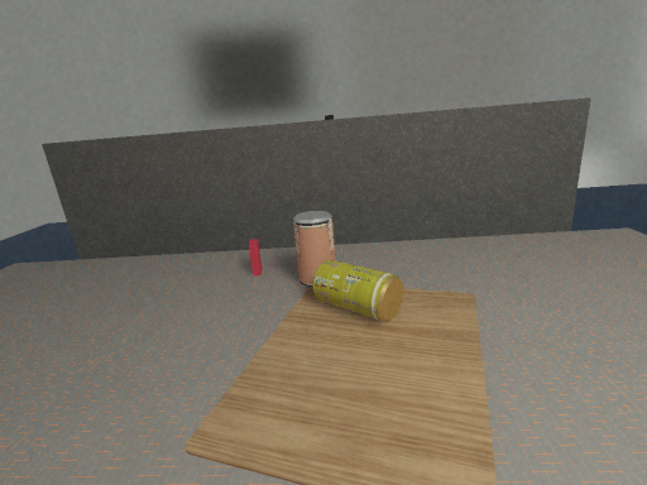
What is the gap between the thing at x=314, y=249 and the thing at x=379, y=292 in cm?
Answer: 2.2cm
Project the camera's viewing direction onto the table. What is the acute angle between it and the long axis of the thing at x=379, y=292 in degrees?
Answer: 48 deg
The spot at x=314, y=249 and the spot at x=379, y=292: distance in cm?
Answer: 15.7cm
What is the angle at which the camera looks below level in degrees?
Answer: 19 deg
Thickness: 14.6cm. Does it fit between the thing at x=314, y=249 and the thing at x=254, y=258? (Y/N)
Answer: N
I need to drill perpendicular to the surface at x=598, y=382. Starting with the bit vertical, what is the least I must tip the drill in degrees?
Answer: 0 deg
